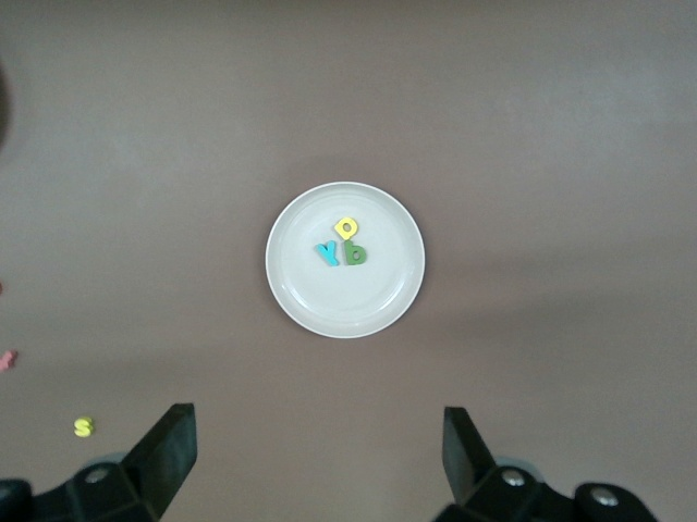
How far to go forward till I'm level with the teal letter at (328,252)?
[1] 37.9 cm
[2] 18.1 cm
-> 1
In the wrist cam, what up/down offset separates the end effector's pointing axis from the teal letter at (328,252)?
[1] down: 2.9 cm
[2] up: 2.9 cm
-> 2
